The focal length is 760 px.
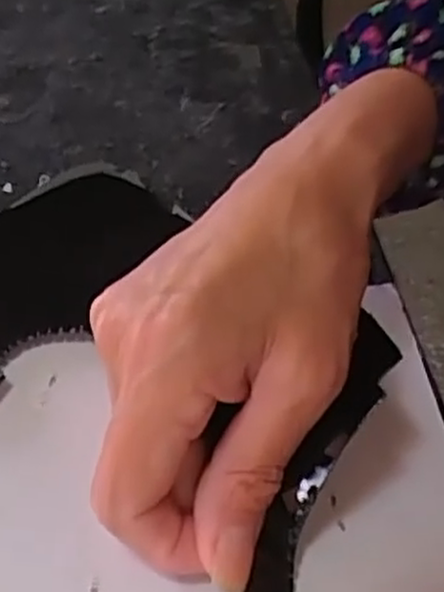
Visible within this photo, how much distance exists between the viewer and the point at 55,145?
13.52 inches

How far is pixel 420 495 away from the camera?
0.240 metres

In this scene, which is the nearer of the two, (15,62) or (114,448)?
(114,448)

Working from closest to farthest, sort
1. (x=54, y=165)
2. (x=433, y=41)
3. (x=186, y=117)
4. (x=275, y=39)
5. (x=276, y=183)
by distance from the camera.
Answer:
(x=276, y=183) < (x=433, y=41) < (x=54, y=165) < (x=186, y=117) < (x=275, y=39)

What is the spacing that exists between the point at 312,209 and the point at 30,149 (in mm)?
178

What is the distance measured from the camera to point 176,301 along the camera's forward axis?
0.632 ft

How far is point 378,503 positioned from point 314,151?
0.108 metres

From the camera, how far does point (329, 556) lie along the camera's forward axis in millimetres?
222

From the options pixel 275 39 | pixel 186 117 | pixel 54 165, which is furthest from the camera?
pixel 275 39

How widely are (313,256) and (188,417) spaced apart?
2.13 inches

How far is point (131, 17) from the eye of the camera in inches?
17.14

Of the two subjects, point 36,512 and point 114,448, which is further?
point 36,512

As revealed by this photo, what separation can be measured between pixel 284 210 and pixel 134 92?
7.96 inches

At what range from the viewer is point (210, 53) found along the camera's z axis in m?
0.421

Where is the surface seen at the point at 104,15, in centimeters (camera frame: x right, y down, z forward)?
(-6.7, -16.0, 43.2)

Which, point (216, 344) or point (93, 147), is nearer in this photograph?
point (216, 344)

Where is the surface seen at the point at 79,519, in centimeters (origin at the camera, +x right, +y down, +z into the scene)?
(-4.2, 6.6, 22.4)

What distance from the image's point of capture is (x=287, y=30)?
453mm

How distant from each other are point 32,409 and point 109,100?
0.615 feet

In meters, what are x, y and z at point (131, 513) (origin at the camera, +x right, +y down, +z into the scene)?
(-0.023, 0.055, 0.191)

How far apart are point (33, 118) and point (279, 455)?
0.741 feet

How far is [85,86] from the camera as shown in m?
0.378

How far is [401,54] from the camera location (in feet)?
0.840
